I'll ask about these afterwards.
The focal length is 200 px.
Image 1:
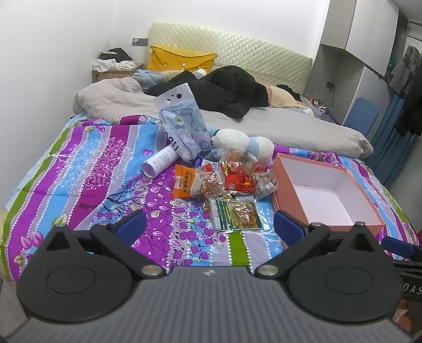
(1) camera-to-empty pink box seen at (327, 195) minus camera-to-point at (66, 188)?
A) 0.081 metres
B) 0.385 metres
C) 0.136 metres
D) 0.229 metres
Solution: D
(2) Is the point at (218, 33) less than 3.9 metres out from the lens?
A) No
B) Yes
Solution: B
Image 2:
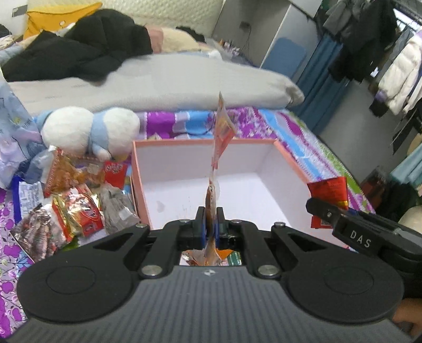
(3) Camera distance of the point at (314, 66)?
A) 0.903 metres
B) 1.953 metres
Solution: B
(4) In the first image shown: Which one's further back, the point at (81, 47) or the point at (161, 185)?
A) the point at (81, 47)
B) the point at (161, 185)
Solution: A
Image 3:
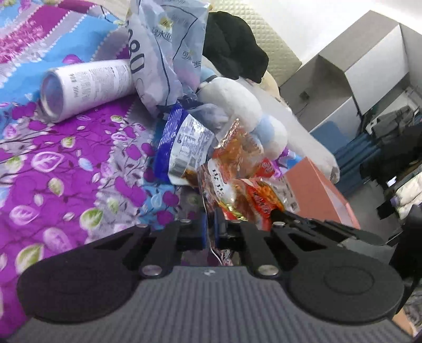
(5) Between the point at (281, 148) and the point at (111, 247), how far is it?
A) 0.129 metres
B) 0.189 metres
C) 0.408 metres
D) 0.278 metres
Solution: C
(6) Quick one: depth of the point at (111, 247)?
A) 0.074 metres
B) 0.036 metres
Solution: A
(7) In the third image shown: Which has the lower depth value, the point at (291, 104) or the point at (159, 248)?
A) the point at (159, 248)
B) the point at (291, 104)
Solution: A
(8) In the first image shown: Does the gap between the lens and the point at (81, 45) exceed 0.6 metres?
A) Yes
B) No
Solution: A
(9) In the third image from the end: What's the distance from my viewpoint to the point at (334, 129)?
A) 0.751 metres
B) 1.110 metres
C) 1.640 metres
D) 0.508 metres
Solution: B
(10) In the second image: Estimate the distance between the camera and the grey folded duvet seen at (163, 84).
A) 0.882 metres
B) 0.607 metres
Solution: B
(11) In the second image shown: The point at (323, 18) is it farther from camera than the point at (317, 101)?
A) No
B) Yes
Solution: A
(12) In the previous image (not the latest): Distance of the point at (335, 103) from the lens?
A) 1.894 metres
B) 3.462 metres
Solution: A
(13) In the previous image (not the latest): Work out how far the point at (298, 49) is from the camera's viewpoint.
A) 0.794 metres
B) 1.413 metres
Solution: B
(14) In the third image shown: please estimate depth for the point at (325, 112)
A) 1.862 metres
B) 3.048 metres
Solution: A
